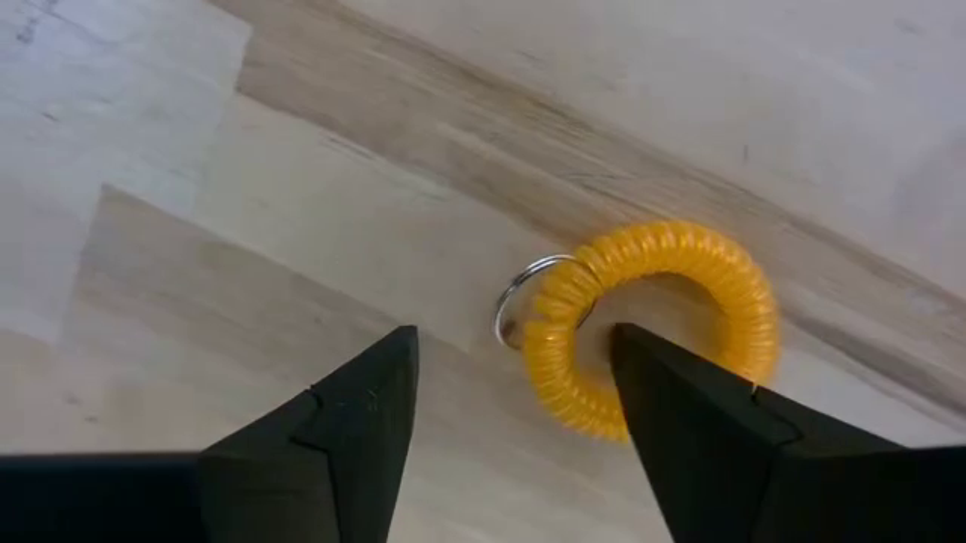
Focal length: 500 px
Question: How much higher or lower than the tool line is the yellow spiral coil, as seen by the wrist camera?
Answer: up 2.4 cm

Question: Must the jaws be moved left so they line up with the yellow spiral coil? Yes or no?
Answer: no

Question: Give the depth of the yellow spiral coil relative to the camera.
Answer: roughly 10.1 cm

